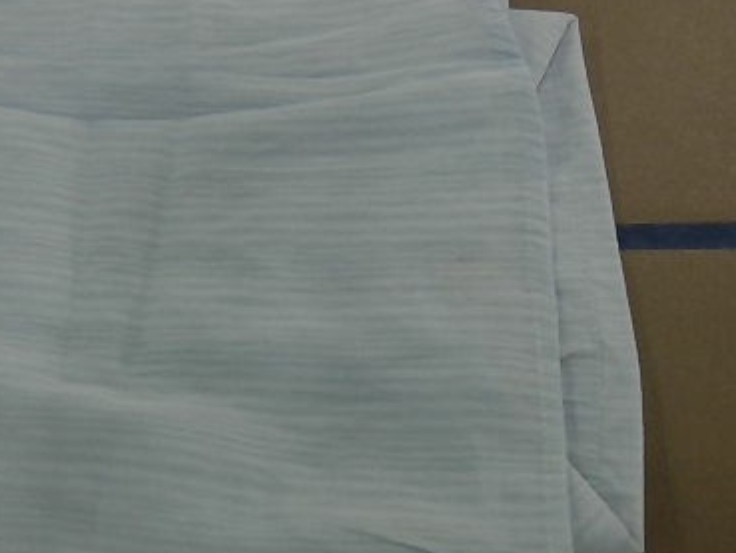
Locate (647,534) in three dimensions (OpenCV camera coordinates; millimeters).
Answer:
(87, 80, 285)

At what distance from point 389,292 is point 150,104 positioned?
0.131 m

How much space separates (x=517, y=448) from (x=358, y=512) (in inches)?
2.14

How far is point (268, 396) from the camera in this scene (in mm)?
310

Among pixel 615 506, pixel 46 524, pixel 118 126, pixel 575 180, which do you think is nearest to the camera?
pixel 615 506

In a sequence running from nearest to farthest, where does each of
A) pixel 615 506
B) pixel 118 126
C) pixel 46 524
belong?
1. pixel 615 506
2. pixel 46 524
3. pixel 118 126

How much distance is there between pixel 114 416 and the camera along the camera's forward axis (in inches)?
12.56

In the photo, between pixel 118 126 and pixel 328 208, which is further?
pixel 118 126

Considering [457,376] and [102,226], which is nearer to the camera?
[457,376]

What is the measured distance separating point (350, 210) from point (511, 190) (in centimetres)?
5.7

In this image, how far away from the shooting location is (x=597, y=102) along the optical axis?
1.135 ft

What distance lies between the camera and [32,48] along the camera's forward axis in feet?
1.272

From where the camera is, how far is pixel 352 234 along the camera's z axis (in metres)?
0.326

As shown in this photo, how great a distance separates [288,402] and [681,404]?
0.422 feet

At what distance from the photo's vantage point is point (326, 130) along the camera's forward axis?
0.344 meters

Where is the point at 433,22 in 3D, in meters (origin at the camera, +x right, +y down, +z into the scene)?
(0.025, -0.096, 0.357)

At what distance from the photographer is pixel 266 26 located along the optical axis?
37.3cm

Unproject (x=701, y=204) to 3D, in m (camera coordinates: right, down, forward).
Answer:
(0.116, -0.025, 0.324)

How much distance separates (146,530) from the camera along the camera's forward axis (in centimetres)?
29.7

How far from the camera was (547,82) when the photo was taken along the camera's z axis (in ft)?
1.144

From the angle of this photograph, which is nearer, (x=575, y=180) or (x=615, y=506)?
(x=615, y=506)

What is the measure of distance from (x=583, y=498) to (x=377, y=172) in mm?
133

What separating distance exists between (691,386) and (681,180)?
0.075 metres
